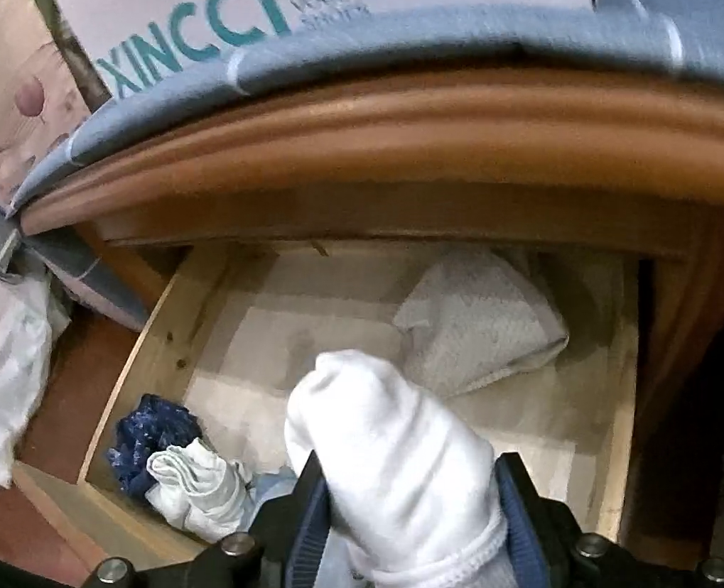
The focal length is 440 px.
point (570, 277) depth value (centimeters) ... 31
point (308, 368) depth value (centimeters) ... 34
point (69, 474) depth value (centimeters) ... 73
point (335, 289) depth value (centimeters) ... 38
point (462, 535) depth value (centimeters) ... 9
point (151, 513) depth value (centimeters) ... 27
